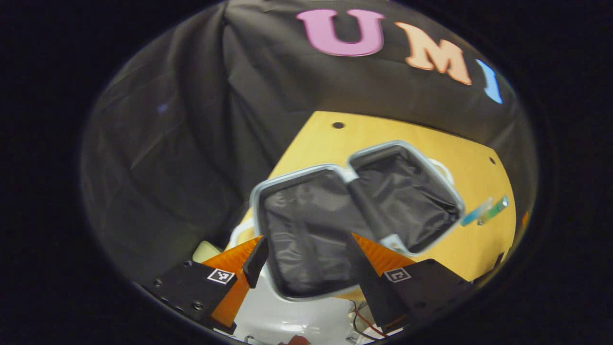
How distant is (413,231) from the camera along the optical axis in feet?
0.86

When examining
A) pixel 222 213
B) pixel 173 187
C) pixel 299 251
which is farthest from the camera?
pixel 222 213

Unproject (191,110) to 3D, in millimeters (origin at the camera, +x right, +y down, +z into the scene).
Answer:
(-499, -313, 481)

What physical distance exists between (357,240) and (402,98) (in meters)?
0.70

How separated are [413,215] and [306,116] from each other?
0.74 m

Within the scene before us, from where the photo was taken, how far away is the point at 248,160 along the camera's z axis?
0.92 metres

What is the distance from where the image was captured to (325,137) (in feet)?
1.91

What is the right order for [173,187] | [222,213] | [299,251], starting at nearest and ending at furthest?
[299,251]
[173,187]
[222,213]

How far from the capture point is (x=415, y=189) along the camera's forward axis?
0.34 m

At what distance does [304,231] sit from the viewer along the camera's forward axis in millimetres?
293

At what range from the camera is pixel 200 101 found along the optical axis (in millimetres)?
505

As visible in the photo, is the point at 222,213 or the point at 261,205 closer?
the point at 261,205

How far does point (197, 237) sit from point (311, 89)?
1.08m

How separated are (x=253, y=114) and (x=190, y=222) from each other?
75.9 cm

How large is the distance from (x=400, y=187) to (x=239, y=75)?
0.87 m

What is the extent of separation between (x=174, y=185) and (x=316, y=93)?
81.8 cm

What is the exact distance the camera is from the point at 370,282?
0.07 metres

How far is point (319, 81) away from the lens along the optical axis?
0.58 metres

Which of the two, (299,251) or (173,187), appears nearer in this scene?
(299,251)

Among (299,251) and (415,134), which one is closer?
(299,251)

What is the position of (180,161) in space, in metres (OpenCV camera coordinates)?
(-0.547, -0.058, 0.505)

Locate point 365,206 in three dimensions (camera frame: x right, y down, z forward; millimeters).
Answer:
(116, 76, 279)

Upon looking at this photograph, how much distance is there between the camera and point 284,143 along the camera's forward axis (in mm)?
970
